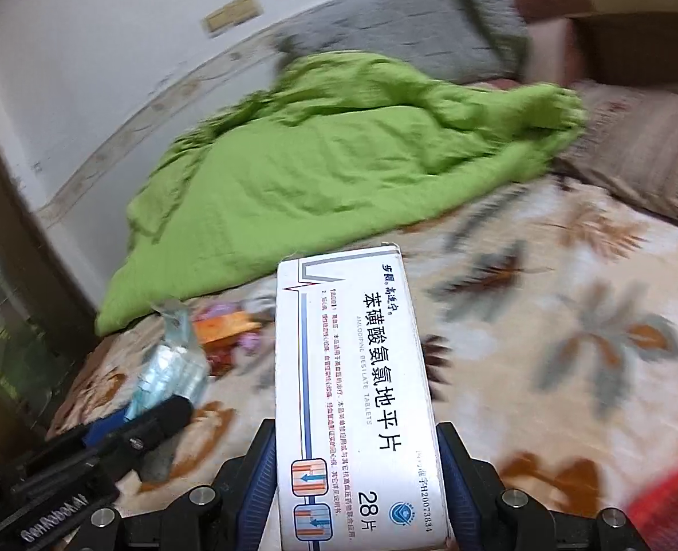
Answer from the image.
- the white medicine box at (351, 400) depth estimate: 10 centimetres
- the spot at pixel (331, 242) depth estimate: 65 centimetres
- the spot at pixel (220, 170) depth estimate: 80 centimetres
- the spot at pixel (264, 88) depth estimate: 95 centimetres
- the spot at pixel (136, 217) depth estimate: 86 centimetres
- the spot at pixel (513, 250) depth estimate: 42 centimetres
